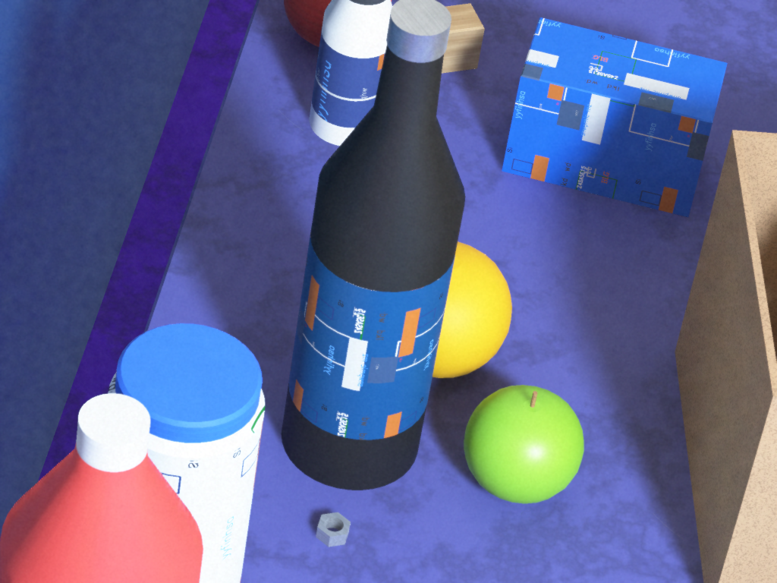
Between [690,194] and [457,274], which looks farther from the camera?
[690,194]

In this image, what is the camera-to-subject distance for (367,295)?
1697 mm

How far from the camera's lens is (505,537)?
1.787 m

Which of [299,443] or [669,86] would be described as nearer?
[299,443]

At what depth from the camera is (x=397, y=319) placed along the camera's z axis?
1.709 m

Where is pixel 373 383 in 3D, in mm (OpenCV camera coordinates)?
(-8, 48, 1740)

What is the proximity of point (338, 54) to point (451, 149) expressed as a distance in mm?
103

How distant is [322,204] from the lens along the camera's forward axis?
1684 mm

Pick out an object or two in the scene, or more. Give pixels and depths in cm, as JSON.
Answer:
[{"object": "nut", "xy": [334, 523], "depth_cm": 177.3}]

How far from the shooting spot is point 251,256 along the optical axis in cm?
191.9

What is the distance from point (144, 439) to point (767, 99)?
0.797 m

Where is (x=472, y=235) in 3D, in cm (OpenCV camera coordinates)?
(4.9, -3.3, 195.6)

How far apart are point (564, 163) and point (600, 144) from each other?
0.028m

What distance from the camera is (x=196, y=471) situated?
63.99 inches

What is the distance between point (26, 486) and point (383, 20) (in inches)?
31.93

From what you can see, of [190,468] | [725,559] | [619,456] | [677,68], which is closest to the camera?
[190,468]

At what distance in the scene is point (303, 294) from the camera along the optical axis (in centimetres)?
173.8

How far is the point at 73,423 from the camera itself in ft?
9.006
